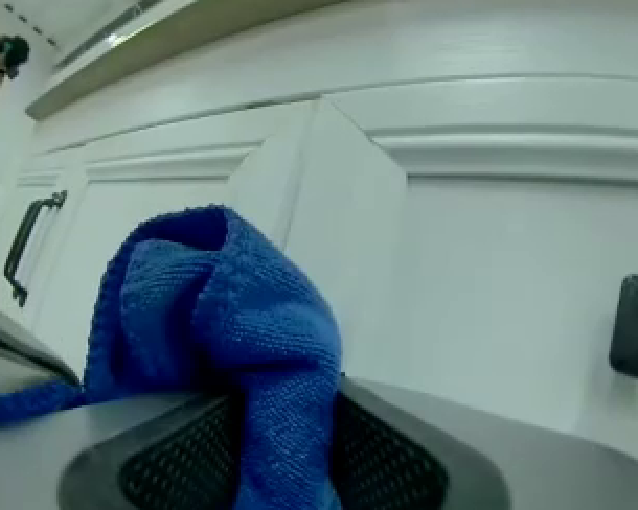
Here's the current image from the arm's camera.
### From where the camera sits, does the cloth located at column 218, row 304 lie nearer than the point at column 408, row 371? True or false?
true

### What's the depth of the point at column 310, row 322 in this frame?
9.0 centimetres

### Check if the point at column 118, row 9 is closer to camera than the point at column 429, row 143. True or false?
false

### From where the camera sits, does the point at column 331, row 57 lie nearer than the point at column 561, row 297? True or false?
false

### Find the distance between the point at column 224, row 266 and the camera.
8.1 centimetres

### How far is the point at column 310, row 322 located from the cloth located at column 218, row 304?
2.7 centimetres

